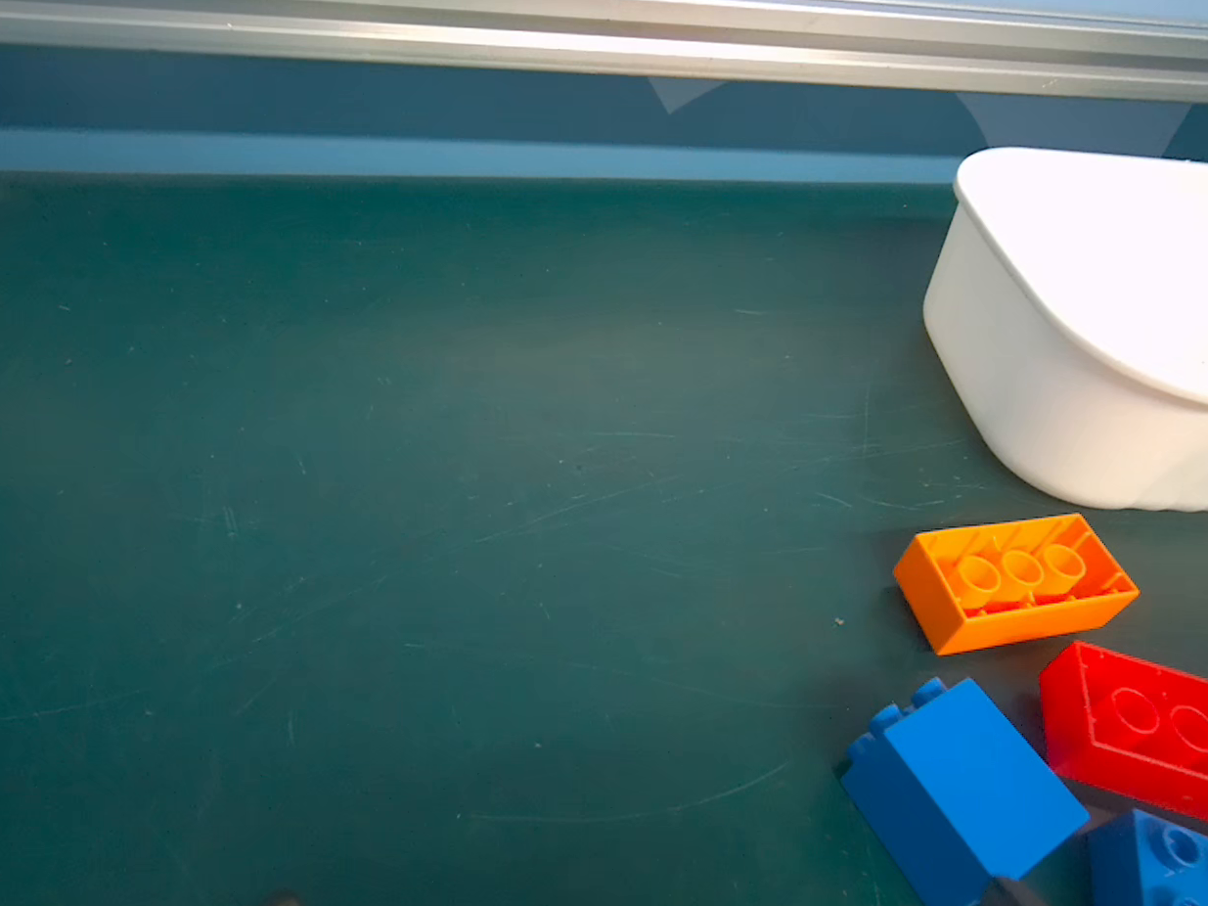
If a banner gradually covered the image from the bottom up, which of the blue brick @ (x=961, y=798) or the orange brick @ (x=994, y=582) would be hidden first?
the blue brick
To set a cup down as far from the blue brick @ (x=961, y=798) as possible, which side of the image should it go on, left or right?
left
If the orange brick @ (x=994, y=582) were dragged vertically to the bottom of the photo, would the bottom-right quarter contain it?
yes
